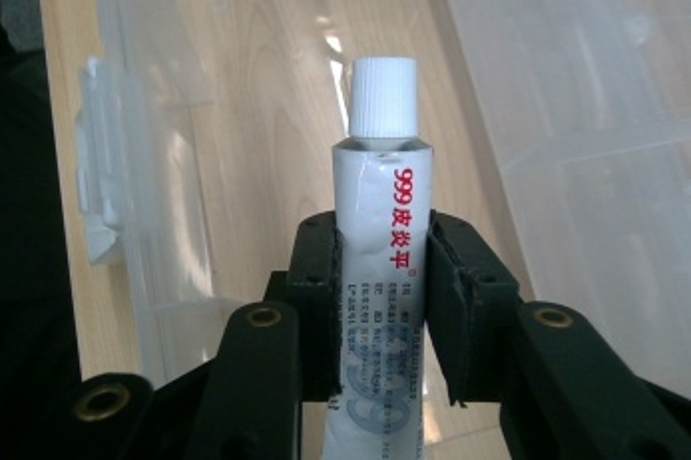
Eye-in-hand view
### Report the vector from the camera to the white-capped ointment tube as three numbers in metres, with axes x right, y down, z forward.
(0.007, -0.012, 0.086)

